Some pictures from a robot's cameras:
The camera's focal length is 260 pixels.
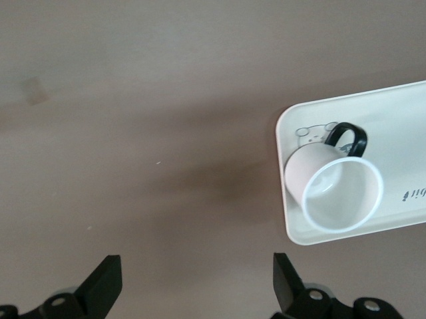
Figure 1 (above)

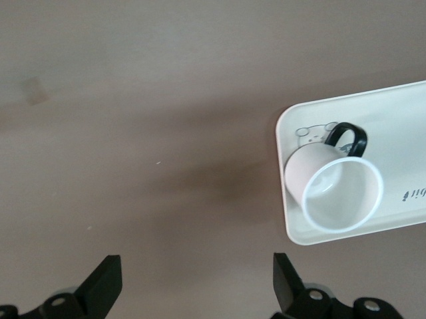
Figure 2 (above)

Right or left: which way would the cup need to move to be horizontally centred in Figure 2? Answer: left
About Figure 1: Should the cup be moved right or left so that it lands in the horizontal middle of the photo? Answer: left
